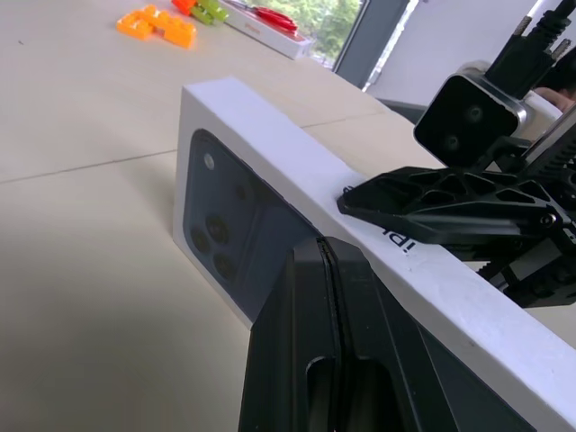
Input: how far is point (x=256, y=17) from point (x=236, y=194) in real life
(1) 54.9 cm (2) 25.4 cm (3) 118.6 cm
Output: (1) 54.9 cm
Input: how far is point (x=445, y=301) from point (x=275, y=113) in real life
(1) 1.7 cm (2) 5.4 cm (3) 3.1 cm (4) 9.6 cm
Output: (4) 9.6 cm
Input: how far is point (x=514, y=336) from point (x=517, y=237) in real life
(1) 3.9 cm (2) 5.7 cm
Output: (1) 3.9 cm
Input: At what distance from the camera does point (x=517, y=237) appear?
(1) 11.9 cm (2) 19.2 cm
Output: (1) 11.9 cm
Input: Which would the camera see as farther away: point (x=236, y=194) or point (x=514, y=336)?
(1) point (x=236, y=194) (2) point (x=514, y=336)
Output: (1) point (x=236, y=194)
